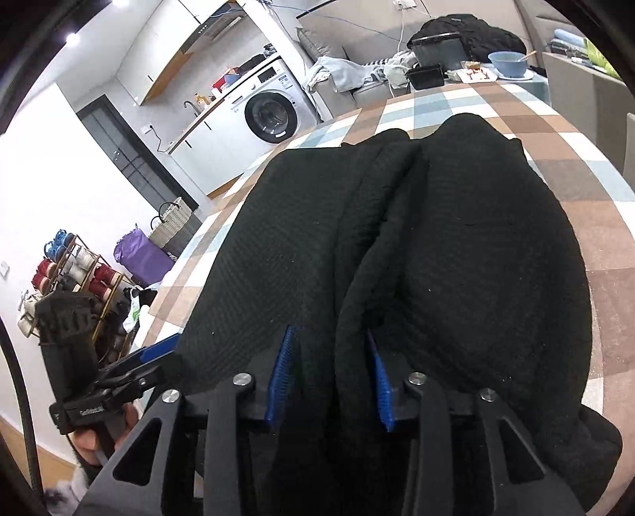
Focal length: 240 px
In this picture, how far from the camera is the surface at (x=283, y=87)?
Roughly 63.6 inches.
Compare the surface at (x=181, y=241) with the garment at (x=476, y=238): which one is closer to the camera?
The garment at (x=476, y=238), it seems.
What depth would a depth sensor at the camera report for the surface at (x=385, y=195)?
The surface at (x=385, y=195) sits about 7.3 inches away.
Distance of the surface at (x=327, y=76) from camera < 91 inches?
yes
